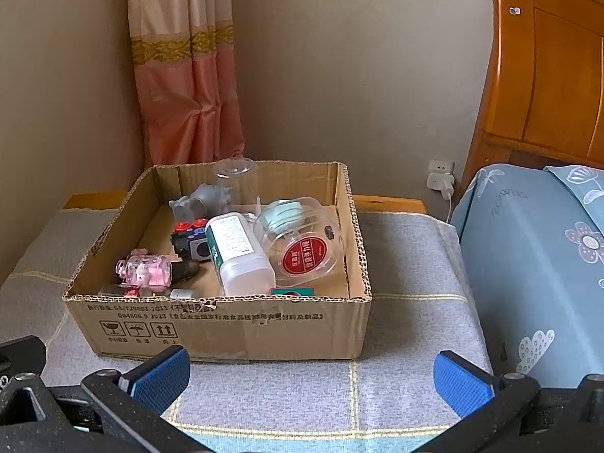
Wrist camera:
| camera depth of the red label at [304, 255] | 14 inches |
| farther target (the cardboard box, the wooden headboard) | The wooden headboard |
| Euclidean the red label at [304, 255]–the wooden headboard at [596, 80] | 42 inches |
